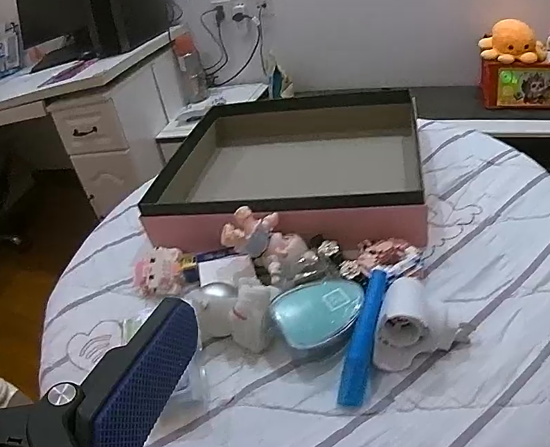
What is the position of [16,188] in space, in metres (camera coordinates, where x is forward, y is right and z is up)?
(2.290, -1.616, 0.163)

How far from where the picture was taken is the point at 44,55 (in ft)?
5.631

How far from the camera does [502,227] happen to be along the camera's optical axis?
0.357 m

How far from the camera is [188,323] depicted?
0.370 feet

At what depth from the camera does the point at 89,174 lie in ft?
4.635

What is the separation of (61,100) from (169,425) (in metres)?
1.266

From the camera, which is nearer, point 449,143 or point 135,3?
point 449,143

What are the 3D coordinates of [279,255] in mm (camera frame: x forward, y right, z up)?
(358, 3, -27)

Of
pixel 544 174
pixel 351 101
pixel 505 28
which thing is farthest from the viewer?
pixel 505 28

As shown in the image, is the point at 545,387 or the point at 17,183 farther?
the point at 17,183

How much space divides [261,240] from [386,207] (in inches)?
4.31

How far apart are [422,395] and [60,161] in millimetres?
2499

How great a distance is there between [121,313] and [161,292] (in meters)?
0.047

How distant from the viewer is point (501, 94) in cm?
113.8

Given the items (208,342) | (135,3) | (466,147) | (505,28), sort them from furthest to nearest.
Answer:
(135,3) > (505,28) > (466,147) > (208,342)

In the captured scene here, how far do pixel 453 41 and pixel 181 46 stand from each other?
0.978 meters

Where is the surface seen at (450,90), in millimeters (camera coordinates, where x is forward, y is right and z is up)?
(1337, 596, 460)

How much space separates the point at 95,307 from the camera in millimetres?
394

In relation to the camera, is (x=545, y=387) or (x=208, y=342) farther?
(x=208, y=342)

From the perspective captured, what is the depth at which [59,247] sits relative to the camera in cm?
181.5

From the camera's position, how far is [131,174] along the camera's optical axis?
136.6cm

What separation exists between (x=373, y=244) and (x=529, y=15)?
1287mm

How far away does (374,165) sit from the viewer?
0.486 metres
